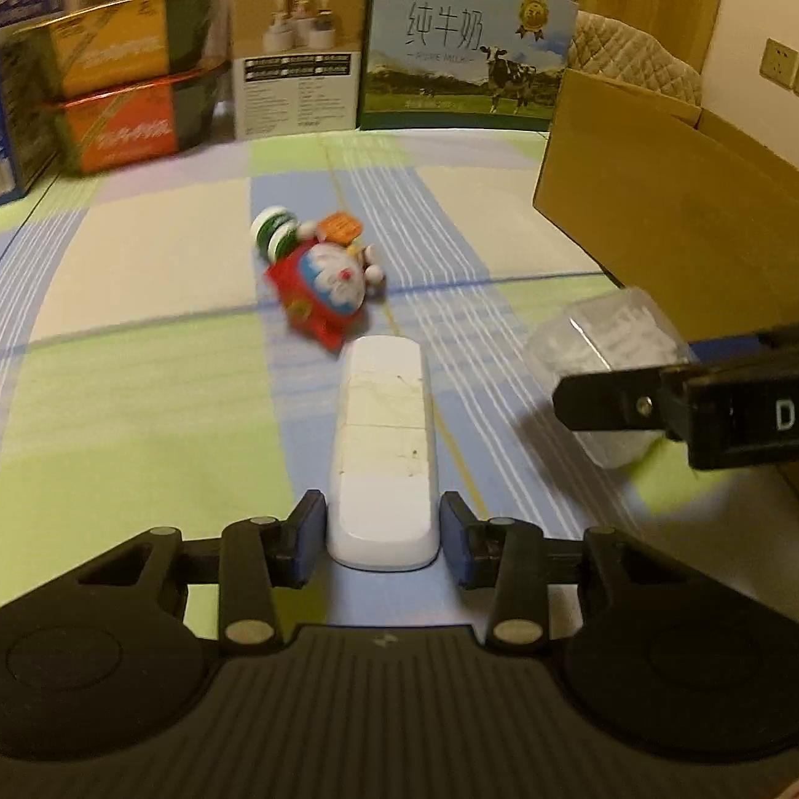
camera-relative depth of the white taped block @ (x=383, y=472) versus the cardboard box @ (x=291, y=87): farther or closer?

Closer

Compared with 24 millimetres, is the white taped block @ (x=383, y=472) narrower? Answer yes or no.

No

What displacement of the Doraemon figurine @ (x=321, y=276), in camera-frame left/right, up/down and forward/back, would make it coincide with the white taped block @ (x=383, y=472)? (Unit: millimetres) A rough figure will do.

Right 28 millimetres, then down 81 millimetres, then back 48 millimetres

Considering only the image's vertical axis, to reach the cardboard box @ (x=291, y=87), which way does the white taped block @ (x=383, y=472) need to move?

Up

